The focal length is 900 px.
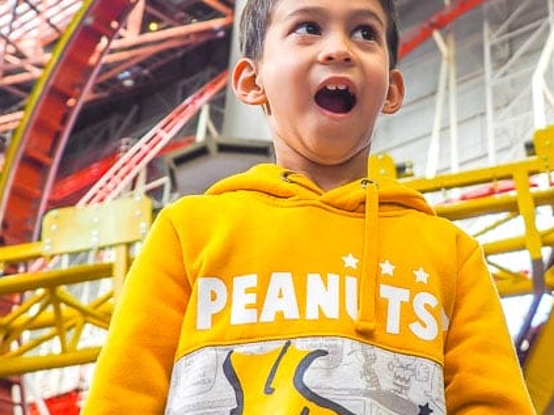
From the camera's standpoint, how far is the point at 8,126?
2020cm

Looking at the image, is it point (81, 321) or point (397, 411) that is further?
point (81, 321)

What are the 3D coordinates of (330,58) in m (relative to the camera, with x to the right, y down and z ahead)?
(0.09, -0.25, 1.48)

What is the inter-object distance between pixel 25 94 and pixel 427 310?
21.9 meters

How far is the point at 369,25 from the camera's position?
1.55 m

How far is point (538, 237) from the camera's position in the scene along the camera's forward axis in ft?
17.1

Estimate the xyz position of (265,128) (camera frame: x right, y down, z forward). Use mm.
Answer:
(-123, -841, 9597)

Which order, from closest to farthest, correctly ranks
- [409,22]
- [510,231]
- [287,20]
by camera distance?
[287,20] < [510,231] < [409,22]

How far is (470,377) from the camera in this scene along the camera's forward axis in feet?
4.69

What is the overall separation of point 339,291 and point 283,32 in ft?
1.54

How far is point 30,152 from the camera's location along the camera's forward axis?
9061 millimetres

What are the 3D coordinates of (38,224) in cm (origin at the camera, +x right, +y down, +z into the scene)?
(-234, 16, 904)

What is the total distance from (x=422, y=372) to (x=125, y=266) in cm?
497

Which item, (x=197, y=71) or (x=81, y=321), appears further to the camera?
(x=197, y=71)

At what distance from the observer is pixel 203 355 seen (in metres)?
1.36

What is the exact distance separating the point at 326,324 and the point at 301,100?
1.26 feet

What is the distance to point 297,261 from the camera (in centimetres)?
143

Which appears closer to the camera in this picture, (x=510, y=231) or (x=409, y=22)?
(x=510, y=231)

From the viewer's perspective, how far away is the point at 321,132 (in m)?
1.51

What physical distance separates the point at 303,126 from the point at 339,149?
0.26ft

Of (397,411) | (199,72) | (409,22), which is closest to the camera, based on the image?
(397,411)

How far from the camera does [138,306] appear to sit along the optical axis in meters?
1.43

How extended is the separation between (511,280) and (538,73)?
6.39 m
